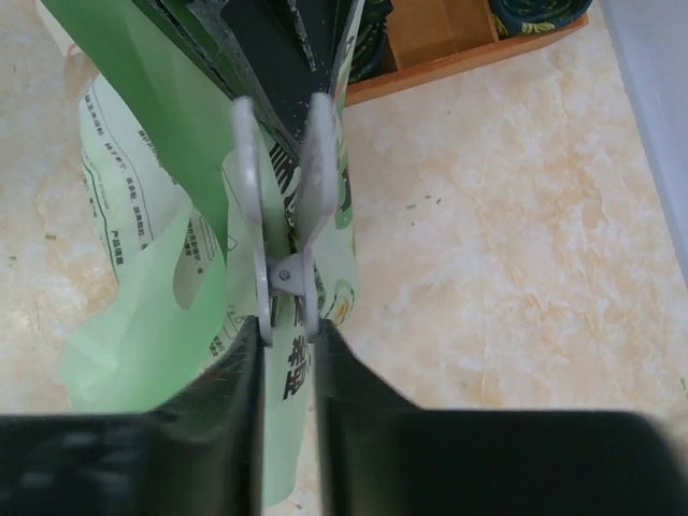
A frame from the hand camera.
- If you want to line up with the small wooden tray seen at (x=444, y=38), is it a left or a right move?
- Right.
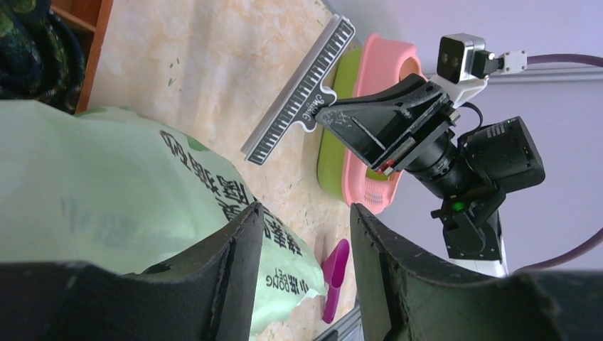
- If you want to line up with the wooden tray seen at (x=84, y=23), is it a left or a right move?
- Left.
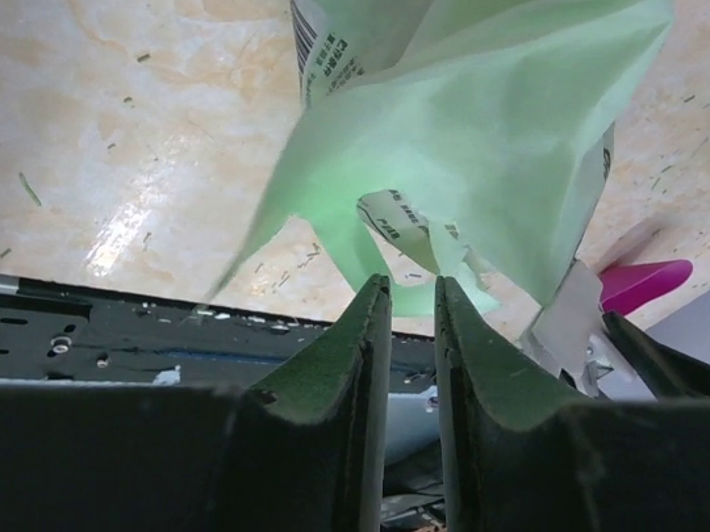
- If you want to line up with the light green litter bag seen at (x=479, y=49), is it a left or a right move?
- Right.
